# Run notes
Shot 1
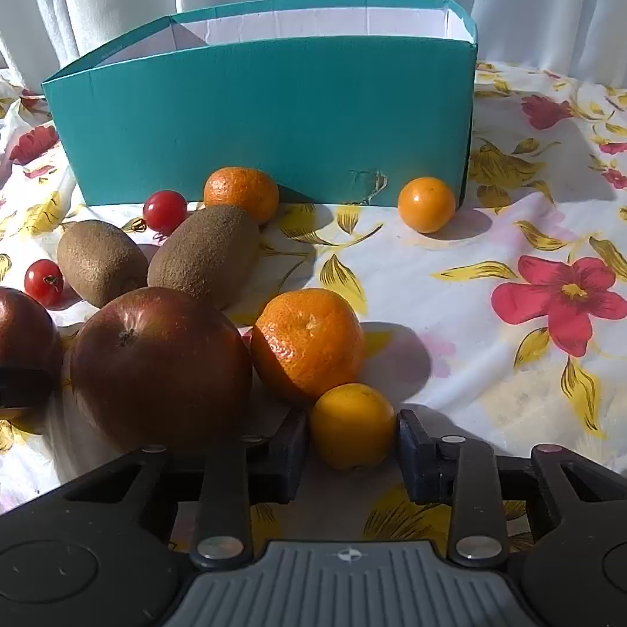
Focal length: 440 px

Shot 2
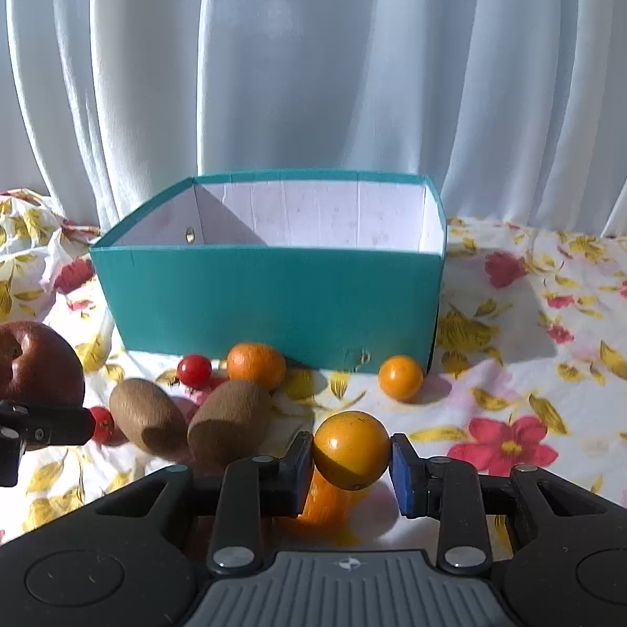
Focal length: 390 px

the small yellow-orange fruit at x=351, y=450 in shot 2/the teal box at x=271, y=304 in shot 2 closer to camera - the small yellow-orange fruit
